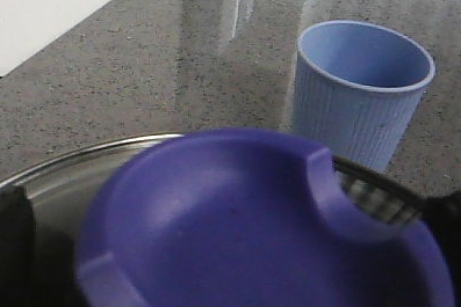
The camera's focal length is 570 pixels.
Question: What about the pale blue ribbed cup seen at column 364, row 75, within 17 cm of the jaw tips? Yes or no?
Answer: no

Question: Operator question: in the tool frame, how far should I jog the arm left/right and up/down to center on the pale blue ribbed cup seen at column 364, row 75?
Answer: 9.5 cm right / 6.7 cm down

